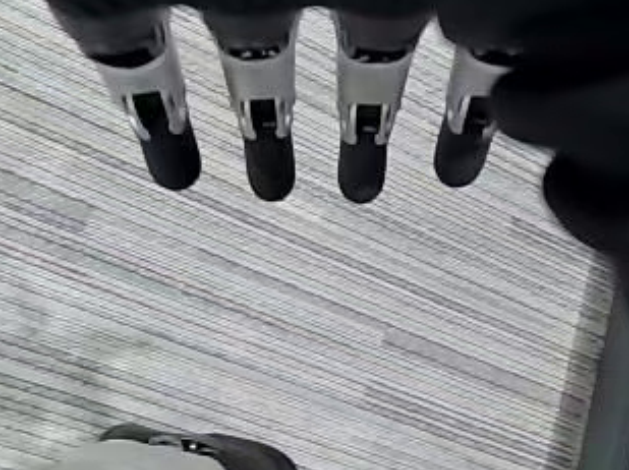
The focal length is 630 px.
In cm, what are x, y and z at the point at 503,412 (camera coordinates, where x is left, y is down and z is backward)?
(-21.9, 20.4, -70.4)

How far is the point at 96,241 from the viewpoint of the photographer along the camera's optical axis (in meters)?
0.633

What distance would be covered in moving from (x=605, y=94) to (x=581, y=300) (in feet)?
2.569

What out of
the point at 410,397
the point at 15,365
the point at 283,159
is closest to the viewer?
the point at 283,159

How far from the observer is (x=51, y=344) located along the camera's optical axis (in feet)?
1.963

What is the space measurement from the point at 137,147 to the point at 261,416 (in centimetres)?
29.4

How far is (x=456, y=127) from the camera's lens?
5.76 inches

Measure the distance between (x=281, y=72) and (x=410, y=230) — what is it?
1.912 feet

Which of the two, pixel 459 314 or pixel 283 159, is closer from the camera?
pixel 283 159

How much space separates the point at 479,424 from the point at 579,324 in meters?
0.187

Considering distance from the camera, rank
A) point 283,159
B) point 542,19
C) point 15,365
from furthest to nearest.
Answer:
point 15,365 → point 283,159 → point 542,19

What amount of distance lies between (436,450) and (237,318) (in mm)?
262

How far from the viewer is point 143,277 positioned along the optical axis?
0.636 meters

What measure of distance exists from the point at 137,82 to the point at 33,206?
1.752 feet

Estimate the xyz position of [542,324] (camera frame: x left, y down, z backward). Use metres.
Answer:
(-0.275, 0.107, -0.746)

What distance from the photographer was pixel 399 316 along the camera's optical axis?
0.699 meters

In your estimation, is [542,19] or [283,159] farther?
[283,159]

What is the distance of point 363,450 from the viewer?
0.650 meters

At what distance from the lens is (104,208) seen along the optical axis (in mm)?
643

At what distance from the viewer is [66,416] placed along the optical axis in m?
0.585

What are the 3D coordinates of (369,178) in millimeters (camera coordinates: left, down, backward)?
(-15, -15, -176)

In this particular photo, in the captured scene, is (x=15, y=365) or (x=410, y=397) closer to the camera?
(x=15, y=365)

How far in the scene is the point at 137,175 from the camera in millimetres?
660
